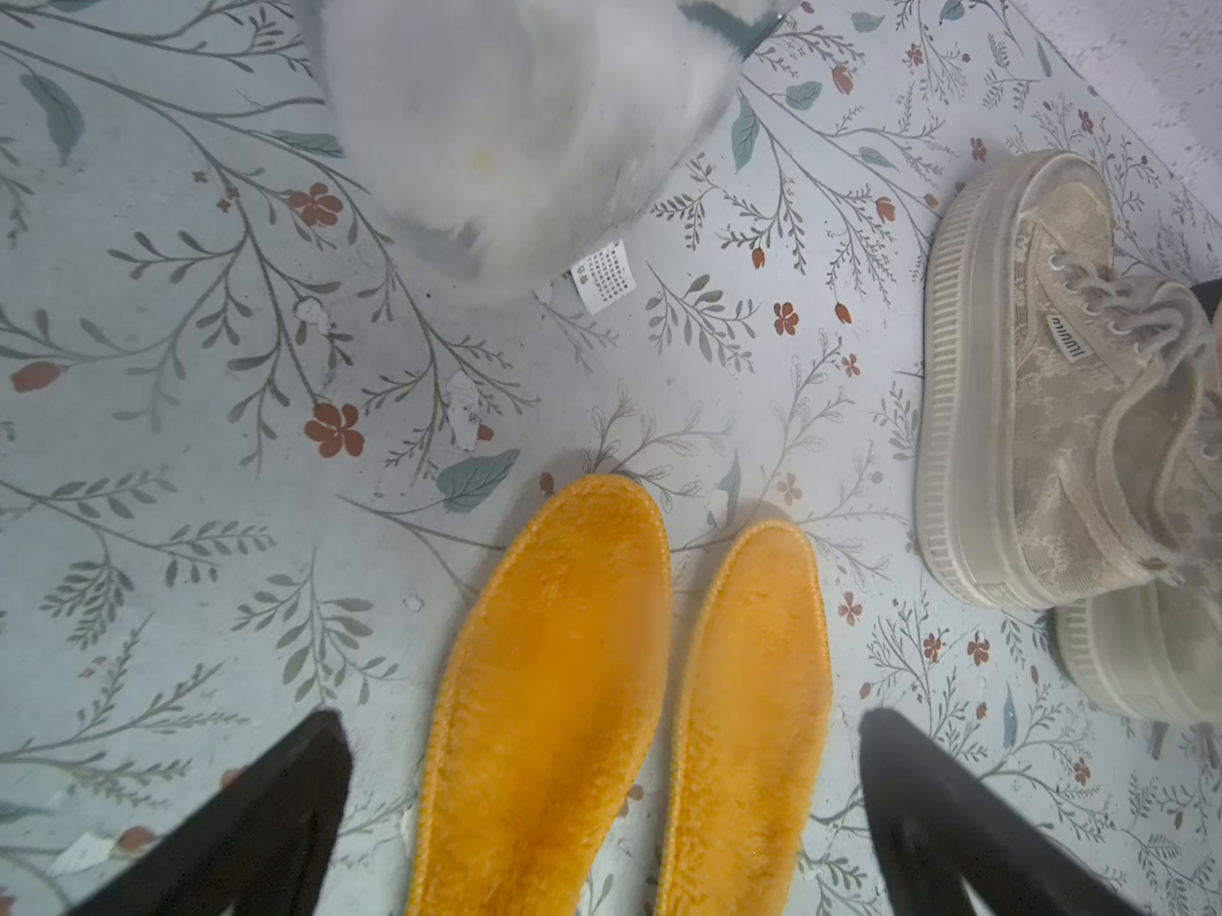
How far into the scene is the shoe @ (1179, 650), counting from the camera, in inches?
10.9 in
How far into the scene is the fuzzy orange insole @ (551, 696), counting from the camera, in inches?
7.0 in
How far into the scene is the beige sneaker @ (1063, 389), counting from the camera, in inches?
9.7 in
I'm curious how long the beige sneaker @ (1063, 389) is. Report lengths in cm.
23.0 cm
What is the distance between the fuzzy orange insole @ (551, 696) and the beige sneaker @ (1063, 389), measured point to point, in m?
0.259 m
